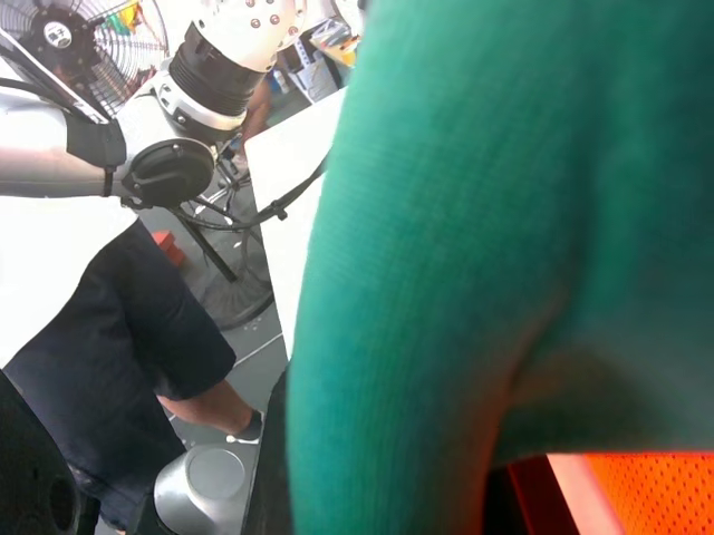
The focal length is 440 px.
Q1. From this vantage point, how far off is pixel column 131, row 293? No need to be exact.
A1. 689 mm

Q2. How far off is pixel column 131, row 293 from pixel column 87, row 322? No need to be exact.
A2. 95 mm

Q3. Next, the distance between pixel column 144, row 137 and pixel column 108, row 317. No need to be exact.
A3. 429 mm

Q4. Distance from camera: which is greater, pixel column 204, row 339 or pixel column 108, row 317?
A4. Pixel column 204, row 339

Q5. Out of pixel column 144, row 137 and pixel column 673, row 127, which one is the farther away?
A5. Pixel column 144, row 137

